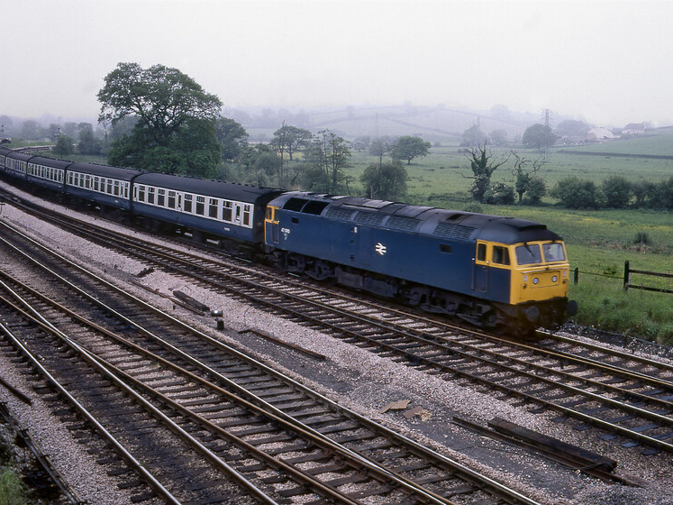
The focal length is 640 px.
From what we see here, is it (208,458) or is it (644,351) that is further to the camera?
(644,351)

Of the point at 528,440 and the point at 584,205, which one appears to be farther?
the point at 584,205

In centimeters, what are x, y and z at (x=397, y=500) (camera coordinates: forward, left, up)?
(927, -89, -358)

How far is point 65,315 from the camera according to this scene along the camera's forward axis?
19674 millimetres

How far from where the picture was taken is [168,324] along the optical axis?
18908 mm

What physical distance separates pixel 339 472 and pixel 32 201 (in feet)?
162

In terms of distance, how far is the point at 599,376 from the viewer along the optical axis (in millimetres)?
14916

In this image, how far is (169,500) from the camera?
9.04m

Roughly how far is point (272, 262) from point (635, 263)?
69.4 ft

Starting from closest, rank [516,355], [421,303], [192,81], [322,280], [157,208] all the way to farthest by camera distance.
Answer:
[516,355] < [421,303] < [322,280] < [157,208] < [192,81]

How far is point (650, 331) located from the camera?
18.3 m

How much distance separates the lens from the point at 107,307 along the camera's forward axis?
1998 cm

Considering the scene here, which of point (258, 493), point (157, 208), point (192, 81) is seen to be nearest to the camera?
point (258, 493)

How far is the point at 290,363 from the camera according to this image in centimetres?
1558

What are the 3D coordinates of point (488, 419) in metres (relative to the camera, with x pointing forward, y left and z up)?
(12.36, -2.94, -3.22)

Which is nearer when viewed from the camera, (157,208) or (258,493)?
(258,493)

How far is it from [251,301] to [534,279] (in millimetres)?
9219

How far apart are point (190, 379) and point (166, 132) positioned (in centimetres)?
5329

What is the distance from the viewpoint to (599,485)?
9.88 metres

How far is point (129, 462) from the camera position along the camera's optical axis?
33.6ft

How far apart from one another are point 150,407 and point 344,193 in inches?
2258

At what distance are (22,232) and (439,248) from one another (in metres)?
27.3

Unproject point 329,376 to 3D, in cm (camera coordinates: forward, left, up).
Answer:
(1474, 17, -285)
